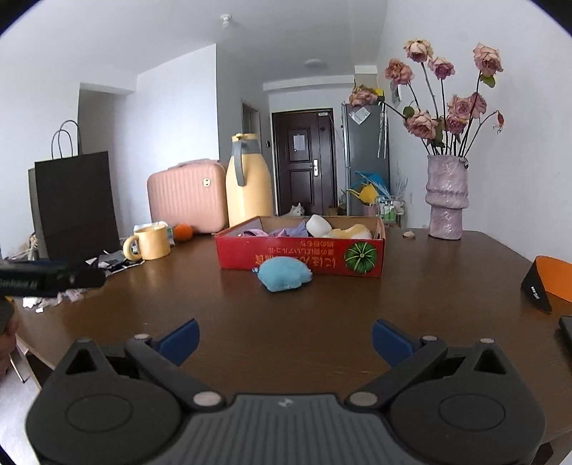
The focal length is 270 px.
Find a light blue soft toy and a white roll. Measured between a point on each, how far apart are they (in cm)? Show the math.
Light blue soft toy: at (284, 274), depth ≈ 41.6 cm
White roll: at (319, 225), depth ≈ 61.8 cm
Gap across the image ≈ 12.8 cm
Depth gap = 61.8 - 41.6 = 20.2 cm
Total distance = √(gap across the image² + depth gap²) = √(12.8² + 20.2²) = 23.9 cm
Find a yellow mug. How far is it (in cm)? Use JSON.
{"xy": [150, 242], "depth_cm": 62.3}
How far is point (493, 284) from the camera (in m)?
0.371
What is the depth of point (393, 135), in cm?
254.7
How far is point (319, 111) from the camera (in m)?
4.374
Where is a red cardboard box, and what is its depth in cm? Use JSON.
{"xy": [300, 258], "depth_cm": 47.8}
